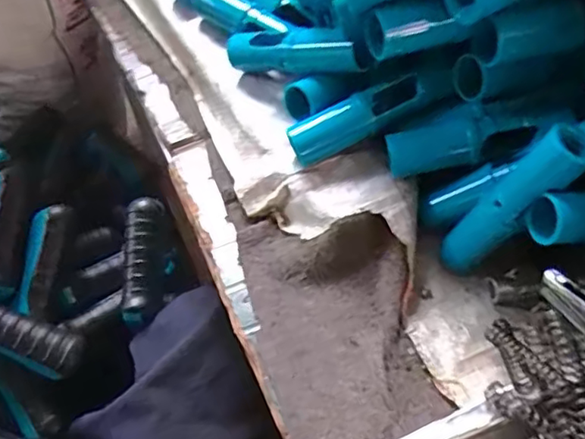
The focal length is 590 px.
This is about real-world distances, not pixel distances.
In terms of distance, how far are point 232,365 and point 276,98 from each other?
0.22m

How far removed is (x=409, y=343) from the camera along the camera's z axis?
381 millimetres

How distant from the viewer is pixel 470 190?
403 mm

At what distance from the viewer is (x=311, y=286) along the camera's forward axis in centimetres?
40.9

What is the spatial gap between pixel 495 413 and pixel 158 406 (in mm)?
247

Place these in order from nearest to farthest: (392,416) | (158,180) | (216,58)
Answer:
(392,416) < (216,58) < (158,180)

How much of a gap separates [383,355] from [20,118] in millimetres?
573

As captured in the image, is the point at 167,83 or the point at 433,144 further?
the point at 167,83

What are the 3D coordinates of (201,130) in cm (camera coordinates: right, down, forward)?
(-7.6, -7.5, 50.5)

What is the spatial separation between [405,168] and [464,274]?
0.276ft

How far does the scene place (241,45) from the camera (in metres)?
0.47

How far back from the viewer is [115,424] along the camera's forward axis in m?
0.43

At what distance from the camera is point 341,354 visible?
381 mm

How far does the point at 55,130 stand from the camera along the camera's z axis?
73.5 cm

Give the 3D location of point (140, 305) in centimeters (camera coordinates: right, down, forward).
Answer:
(-13.3, 7.6, 51.6)

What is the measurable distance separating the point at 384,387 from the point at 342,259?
0.296ft

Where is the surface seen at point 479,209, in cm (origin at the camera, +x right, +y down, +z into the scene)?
(12.0, -0.6, 38.1)

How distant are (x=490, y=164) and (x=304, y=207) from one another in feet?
0.42

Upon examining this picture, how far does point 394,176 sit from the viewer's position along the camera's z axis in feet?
1.36

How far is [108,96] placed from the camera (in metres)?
0.74

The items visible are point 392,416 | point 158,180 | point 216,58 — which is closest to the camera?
point 392,416

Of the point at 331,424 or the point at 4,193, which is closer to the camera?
the point at 331,424

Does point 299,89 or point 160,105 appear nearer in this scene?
point 299,89
